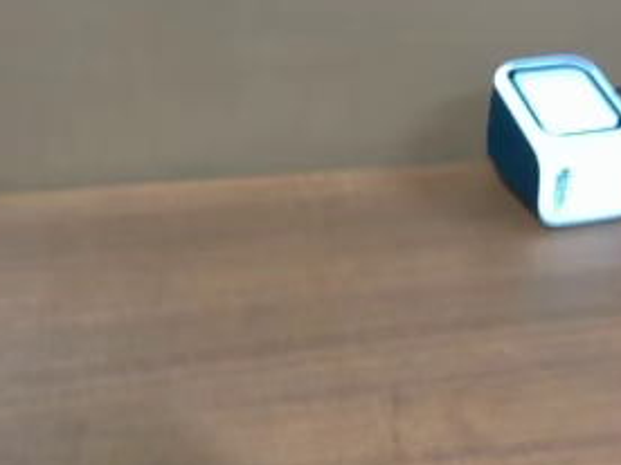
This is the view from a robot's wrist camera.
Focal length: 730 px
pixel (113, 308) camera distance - 47.6 cm
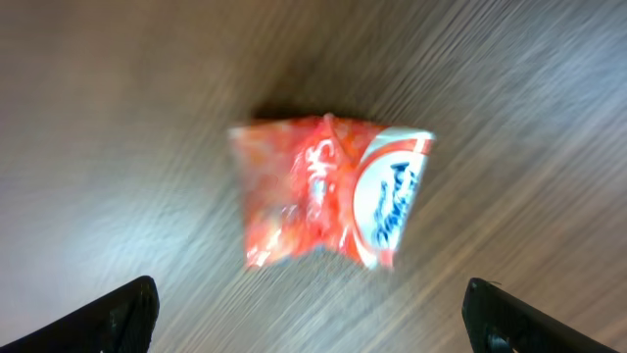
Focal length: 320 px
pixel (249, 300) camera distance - 17.2 cm
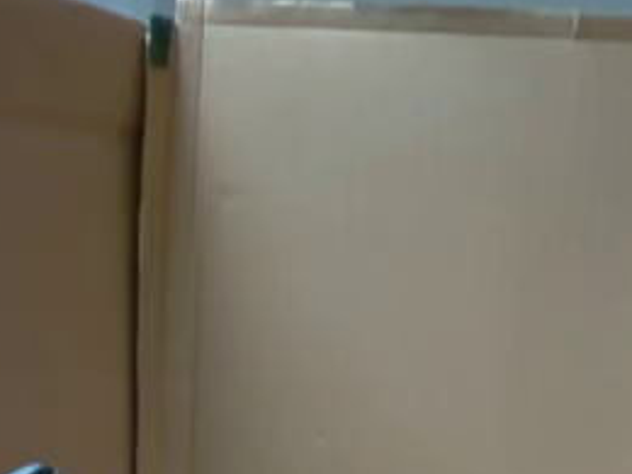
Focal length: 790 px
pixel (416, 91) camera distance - 97.0 cm
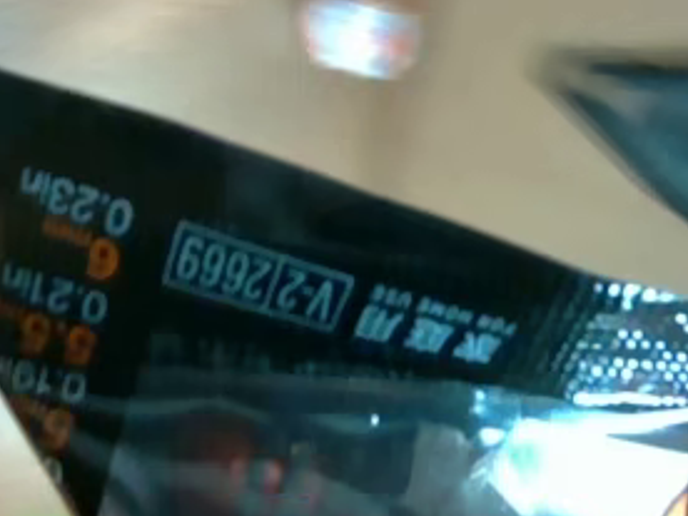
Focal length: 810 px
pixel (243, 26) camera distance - 34.5 cm
